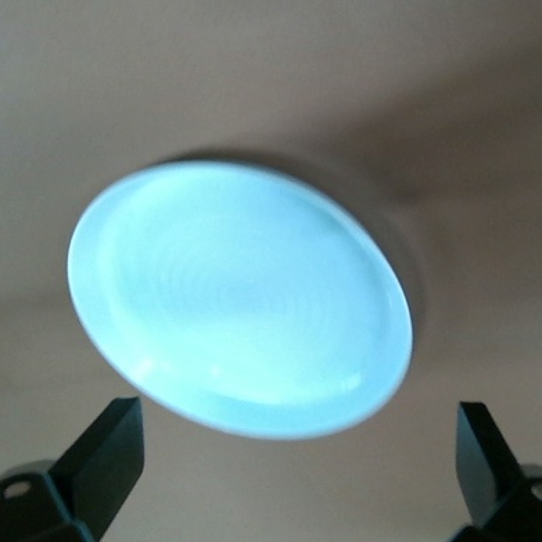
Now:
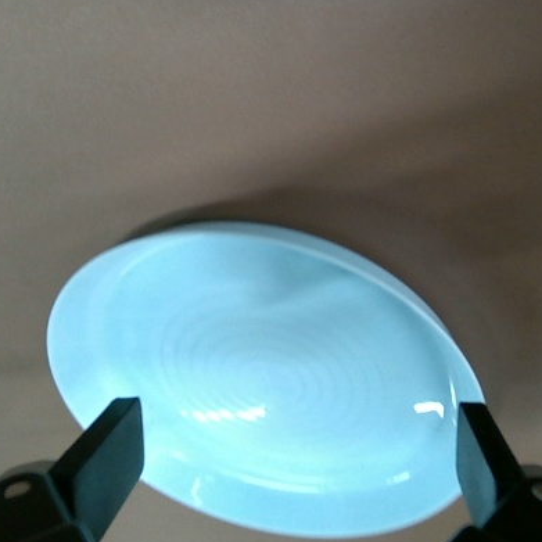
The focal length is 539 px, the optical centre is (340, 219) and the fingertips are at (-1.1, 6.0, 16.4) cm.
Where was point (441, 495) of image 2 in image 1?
[384, 392]
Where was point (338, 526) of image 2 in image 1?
[303, 427]
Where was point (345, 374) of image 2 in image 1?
[306, 298]
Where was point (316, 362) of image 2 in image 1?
[285, 288]
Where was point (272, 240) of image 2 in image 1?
[262, 180]
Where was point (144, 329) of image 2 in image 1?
[145, 259]
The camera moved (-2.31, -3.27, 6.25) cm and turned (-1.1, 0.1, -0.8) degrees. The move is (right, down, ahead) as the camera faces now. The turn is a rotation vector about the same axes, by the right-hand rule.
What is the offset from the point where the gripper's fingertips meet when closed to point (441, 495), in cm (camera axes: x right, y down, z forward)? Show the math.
Match in image 1: (384, 392)
Lens distortion: small
With the camera's turn undone = (384, 392) rotated by (1.1, -0.1, 0.8) degrees = (380, 381)
Shift in y = 381 - 495 = -114 px
Pixels from centre = 381 - 219 = 162 px
Depth = (focal length · move down - pixels from centre · move ahead) / shift = (539 · (-3.27) - 162 · 6.25) / (-114) = (-1762.53 - 1012.5) / (-114) = -2775.03 / (-114) = 24.3 cm
Right of the camera ≈ 4.6 cm
Down from the camera ≈ 12.6 cm
From the fingertips = (right, down, depth) - fingertips = (4.6, 12.6, 24.3) - (-1.1, 6.0, 16.4) = (5.7, 6.6, 7.9) cm
Is that point where the fingertips would close? no
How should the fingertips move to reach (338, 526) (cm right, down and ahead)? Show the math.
Match in image 1: (303, 427)
Lens distortion: small
With the camera's turn undone = (303, 427) rotated by (1.1, -0.1, 0.8) degrees = (300, 415)
Shift in y = 415 - 526 = -111 px
Pixels from centre = 415 - 219 = 196 px
Depth = (focal length · move down - pixels from centre · move ahead) / shift = (539 · (-3.27) - 196 · 6.25) / (-111) = (-1762.53 - 1225) / (-111) = -2987.53 / (-111) = 26.9 cm
Right of the camera = (x - centre x) · depth / focal length = (338 - 340) · 26.9 / 539 = -0.1 cm
Down from the camera = (y - centre y) · depth / focal length = (526 - 219) · 26.9 / 539 = 15.3 cm
From the fingertips = (right, down, depth) - fingertips = (-0.1, 15.3, 26.9) - (-1.1, 6.0, 16.4) = (1.0, 9.3, 10.5) cm
Is that point where the fingertips would close? no
